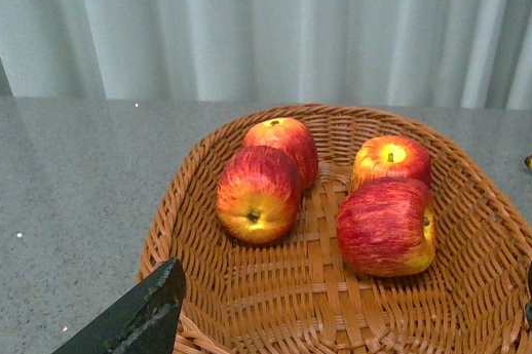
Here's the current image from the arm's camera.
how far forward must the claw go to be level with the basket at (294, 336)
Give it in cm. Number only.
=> 9.0
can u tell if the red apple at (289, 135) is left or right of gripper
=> left
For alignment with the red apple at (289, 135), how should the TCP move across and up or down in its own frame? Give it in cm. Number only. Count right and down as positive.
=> [-2.9, 7.6]
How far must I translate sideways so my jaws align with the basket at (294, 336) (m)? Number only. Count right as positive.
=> -0.020
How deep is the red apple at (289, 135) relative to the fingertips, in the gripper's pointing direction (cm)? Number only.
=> 24.8
